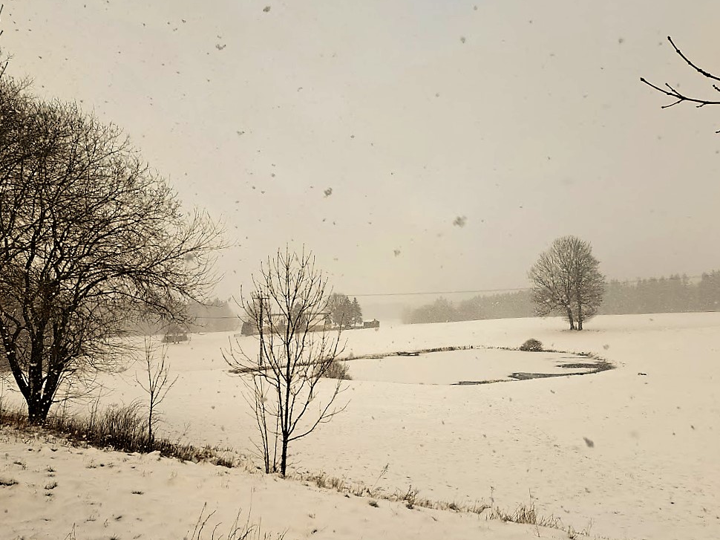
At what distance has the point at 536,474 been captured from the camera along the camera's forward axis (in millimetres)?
10535

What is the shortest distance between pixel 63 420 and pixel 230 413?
21.3 feet

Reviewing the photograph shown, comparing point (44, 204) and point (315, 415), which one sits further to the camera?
point (315, 415)

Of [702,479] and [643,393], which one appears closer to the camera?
[702,479]

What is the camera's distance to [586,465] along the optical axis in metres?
11.0

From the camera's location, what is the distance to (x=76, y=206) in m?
9.48

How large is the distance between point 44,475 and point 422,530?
5.47m

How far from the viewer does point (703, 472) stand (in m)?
10.3

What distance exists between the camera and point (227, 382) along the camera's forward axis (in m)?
23.9

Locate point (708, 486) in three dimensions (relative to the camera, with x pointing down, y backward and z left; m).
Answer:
(5.46, -9.46, -8.76)

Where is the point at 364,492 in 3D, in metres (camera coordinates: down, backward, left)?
(4.49, -7.78, -0.10)

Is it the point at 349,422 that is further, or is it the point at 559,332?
the point at 559,332

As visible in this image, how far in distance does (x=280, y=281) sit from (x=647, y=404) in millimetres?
17477

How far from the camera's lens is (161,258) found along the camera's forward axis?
10.8 metres

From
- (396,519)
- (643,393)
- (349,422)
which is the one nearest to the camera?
(396,519)

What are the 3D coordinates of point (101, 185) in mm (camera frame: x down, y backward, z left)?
(-2158, -10353, 6651)

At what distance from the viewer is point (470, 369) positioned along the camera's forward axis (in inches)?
1130

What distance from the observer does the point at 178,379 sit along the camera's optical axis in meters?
25.2

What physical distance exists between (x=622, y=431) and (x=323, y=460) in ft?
35.8

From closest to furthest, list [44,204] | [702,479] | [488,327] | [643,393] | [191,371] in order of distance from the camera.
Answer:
[44,204], [702,479], [643,393], [191,371], [488,327]

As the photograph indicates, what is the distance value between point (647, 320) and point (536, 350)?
2590 cm

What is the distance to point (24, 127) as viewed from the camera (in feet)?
27.3

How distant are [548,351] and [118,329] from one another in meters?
36.2
